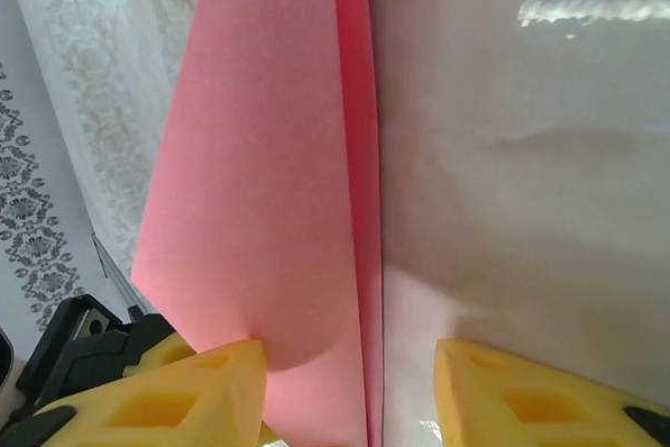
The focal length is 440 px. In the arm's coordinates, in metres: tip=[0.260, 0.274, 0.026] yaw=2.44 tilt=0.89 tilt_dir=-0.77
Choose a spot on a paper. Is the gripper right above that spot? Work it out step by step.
Paper: pixel (247, 253)
Where the gripper would land: (406, 327)
Offset right in the picture ≈ -0.019 m
Offset up in the picture ≈ 0.022 m
Picture right, in the arm's axes = (cos(yaw), sin(yaw)) = (cos(2.44), sin(2.44)) = (-0.764, 0.645)
Picture up, in the arm's axes = (-sin(yaw), cos(yaw)) = (-0.645, -0.764)
Move = offset right * picture right + offset up * picture up = -0.019 * (-0.764, 0.645) + 0.022 * (-0.645, -0.764) = (0.000, -0.029) m
New position = tip + move = (0.260, 0.274) + (0.000, -0.029) = (0.260, 0.245) m
Length of the move = sqrt(0.000^2 + (-0.029)^2) = 0.029 m
Lined up (within 0.02 m)? 0.029 >= 0.02, so no
